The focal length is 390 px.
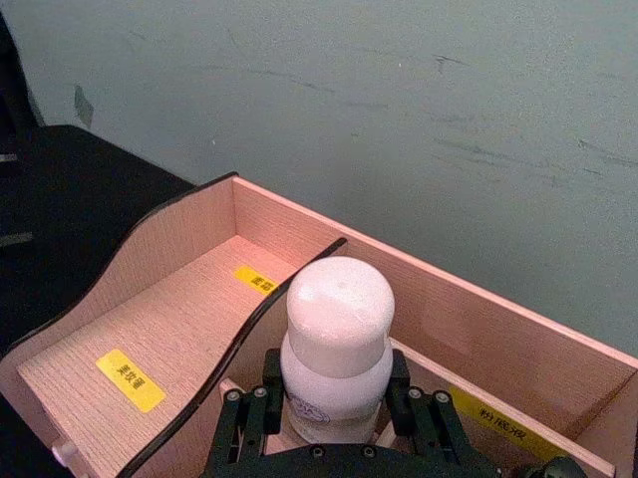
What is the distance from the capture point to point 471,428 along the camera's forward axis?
184 mm

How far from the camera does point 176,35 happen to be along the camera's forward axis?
44.4 cm

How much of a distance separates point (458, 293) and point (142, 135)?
0.544 m

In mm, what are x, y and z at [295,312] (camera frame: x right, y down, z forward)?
(-7, 23, 123)

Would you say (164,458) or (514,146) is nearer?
(164,458)

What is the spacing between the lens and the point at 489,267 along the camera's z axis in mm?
341

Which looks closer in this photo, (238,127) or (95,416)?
(95,416)

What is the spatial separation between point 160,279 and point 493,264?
0.271 m

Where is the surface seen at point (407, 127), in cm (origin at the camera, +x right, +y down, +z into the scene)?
(7.6, -9.3, 32.7)

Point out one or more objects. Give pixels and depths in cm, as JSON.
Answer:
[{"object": "facial cleanser", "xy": [338, 339], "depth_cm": 11.7}]

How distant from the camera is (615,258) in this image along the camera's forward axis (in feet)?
0.908

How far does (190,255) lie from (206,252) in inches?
0.62

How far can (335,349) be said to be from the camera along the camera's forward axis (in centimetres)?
11.9

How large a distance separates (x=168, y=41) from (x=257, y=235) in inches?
11.74

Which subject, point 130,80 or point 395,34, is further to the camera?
point 130,80

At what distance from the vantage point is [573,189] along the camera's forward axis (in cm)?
27.2

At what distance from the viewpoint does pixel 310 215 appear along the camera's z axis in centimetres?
26.5

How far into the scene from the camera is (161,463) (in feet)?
0.597
